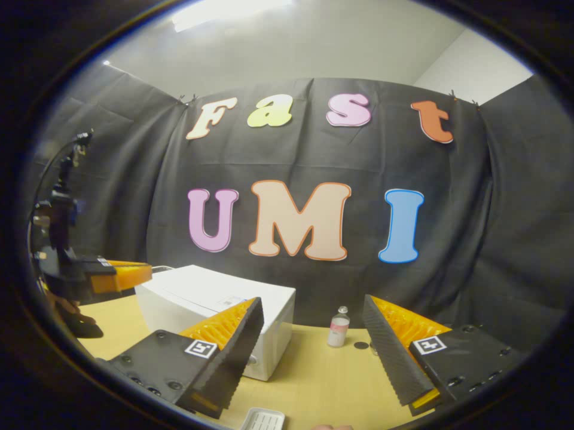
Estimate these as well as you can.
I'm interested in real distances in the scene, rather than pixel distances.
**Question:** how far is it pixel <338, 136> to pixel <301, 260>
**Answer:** Roughly 0.562 meters

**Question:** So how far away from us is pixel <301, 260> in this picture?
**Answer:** Roughly 0.677 meters

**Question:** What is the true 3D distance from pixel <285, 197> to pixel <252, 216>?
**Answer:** Roughly 0.153 meters

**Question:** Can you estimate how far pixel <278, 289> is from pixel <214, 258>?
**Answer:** Roughly 0.355 meters

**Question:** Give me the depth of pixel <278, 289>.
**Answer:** Roughly 0.550 meters

